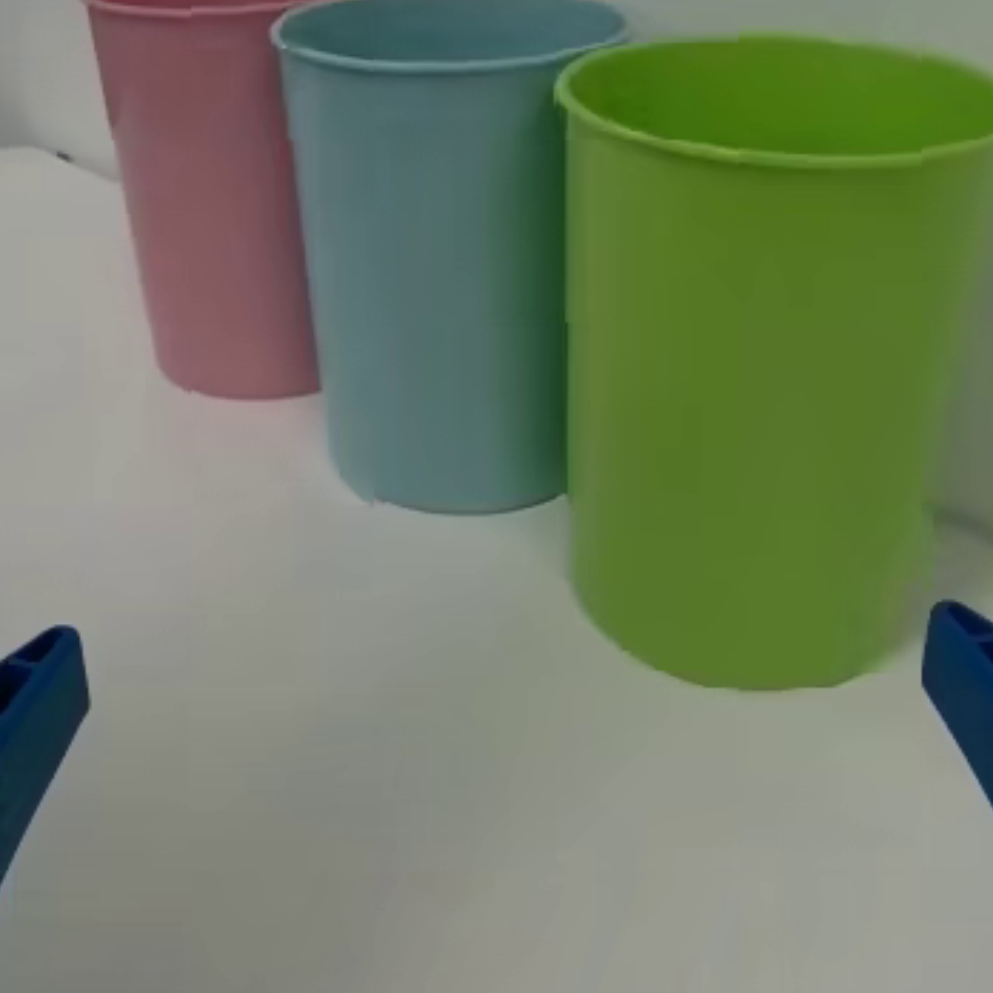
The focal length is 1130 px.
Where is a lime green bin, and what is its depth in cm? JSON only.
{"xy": [766, 301], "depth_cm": 36.0}
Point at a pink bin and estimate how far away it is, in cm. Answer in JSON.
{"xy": [189, 78], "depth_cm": 55.3}
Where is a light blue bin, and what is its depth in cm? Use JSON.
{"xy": [426, 161], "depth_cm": 45.7}
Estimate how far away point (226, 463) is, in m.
0.59
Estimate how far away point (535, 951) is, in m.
0.35
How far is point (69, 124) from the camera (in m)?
1.00
